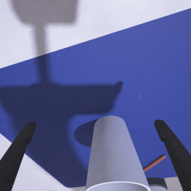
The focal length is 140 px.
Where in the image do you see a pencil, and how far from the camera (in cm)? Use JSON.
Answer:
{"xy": [154, 162], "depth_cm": 34.0}

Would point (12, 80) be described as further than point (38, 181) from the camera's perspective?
No

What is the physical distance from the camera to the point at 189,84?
0.200 meters

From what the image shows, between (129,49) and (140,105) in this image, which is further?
(140,105)

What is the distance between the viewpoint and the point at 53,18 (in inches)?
5.69

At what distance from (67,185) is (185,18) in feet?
1.672

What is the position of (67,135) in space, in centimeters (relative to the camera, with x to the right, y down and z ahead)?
(-5.6, 8.0, 27.6)

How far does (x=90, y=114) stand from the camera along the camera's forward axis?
0.776ft

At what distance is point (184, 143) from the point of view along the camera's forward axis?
297 mm

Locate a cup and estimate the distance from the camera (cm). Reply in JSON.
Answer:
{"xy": [114, 159], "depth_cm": 17.2}

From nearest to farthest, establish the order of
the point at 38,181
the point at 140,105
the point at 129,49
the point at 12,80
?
1. the point at 129,49
2. the point at 12,80
3. the point at 140,105
4. the point at 38,181

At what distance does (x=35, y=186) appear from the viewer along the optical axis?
0.459 m

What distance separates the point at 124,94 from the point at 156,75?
0.166ft

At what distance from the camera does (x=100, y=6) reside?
139mm

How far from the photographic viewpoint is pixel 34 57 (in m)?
0.172

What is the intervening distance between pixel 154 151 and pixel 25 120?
27.7 cm

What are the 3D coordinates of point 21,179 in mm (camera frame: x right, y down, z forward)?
(-222, 253, 418)

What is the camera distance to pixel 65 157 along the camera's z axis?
1.092ft

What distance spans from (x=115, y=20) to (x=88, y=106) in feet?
0.423
